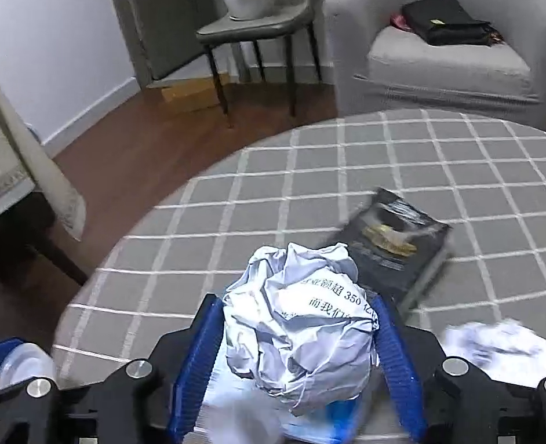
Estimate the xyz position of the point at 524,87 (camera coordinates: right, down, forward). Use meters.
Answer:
(0.680, -0.362, 0.740)

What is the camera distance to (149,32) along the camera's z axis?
207.9cm

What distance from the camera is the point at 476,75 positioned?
78.1 cm

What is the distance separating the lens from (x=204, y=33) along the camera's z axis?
4.012 ft

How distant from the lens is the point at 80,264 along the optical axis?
1038 mm

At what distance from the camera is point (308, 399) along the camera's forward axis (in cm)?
10.6

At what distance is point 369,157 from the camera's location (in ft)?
0.897

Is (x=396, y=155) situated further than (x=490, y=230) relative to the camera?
Yes

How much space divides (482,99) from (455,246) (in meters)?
0.853

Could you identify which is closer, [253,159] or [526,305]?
[526,305]

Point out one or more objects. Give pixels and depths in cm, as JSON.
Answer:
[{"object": "dark packet", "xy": [399, 248], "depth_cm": 17.4}, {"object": "crumpled paper ball", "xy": [298, 332], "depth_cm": 10.8}]

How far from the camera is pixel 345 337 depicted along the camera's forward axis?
0.105 metres

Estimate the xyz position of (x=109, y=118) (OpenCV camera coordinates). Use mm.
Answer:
(-1011, -619, 1951)

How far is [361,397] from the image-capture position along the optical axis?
0.134 m

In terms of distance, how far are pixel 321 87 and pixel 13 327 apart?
1.623 metres

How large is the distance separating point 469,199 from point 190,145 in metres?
1.338

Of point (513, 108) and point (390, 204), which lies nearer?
point (390, 204)

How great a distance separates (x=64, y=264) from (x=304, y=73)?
1401mm
